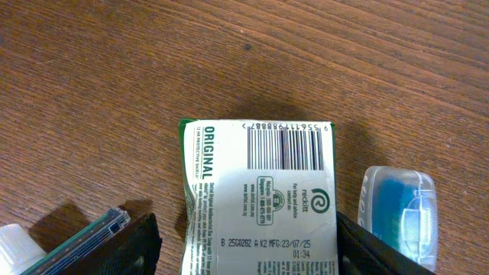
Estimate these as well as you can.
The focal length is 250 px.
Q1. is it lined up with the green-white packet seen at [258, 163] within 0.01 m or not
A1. No

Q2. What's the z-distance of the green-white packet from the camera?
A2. The green-white packet sits about 0.085 m away.

